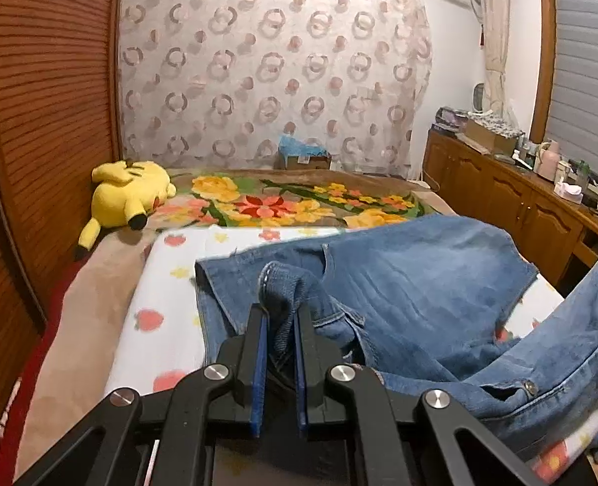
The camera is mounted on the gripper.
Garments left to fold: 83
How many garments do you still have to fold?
I still have 83 garments to fold.
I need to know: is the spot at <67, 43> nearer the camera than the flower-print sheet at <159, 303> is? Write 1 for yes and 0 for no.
0
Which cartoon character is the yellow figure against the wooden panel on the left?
Pikachu
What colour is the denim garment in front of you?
The denim garment is blue.
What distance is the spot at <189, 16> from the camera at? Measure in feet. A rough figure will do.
5 feet.
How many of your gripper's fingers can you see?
I can see two gripper fingers.
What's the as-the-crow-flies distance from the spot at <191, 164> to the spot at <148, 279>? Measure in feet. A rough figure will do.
6 feet.
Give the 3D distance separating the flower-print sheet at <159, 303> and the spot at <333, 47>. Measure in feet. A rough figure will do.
6 feet.
